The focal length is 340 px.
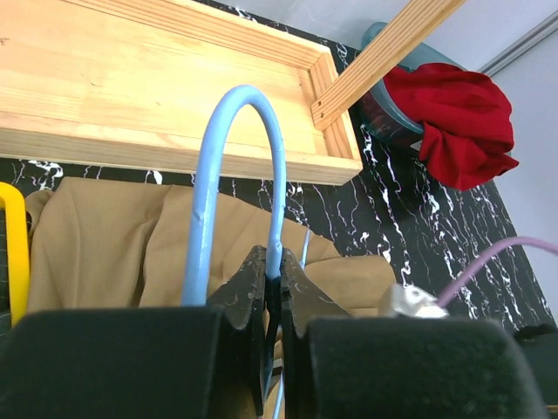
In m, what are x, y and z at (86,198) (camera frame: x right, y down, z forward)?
(-0.170, -0.012, 0.296)

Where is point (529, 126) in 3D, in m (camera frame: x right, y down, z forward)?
(0.573, -0.199, 0.772)

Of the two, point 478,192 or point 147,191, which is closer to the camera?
point 147,191

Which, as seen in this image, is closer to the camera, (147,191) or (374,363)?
(374,363)

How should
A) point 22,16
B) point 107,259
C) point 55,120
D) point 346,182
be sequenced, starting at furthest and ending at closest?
point 346,182 > point 22,16 > point 55,120 > point 107,259

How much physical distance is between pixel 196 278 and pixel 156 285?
0.24m

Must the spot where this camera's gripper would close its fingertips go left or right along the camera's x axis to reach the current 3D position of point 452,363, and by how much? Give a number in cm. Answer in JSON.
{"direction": "right", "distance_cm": 1.8}

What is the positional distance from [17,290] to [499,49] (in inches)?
39.27

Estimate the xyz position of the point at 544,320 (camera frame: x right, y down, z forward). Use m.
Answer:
(0.524, 0.214, 0.667)

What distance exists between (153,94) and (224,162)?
0.13m

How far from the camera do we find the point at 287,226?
428 mm

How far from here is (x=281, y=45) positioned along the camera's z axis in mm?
532

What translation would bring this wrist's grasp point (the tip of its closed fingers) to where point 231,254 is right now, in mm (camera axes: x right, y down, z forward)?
(-50, 25, 213)

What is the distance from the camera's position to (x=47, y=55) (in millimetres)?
378

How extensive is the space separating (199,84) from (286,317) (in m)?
0.45

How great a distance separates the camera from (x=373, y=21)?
2.144 ft

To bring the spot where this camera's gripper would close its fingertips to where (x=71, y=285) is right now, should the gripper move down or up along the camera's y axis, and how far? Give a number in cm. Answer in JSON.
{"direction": "down", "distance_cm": 3.7}

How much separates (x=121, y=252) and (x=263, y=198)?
20.5cm

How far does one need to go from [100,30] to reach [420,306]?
47.9 centimetres

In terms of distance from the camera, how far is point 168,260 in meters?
0.30

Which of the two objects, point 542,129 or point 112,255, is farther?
point 542,129

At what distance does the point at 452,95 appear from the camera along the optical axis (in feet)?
1.83

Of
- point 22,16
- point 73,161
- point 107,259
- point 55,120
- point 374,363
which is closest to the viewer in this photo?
point 374,363

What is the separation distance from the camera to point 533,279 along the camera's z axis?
27.73 inches

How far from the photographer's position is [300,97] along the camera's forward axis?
55.7 cm

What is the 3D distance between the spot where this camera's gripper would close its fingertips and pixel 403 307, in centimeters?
16.9

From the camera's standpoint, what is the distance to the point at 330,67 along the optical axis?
551 millimetres
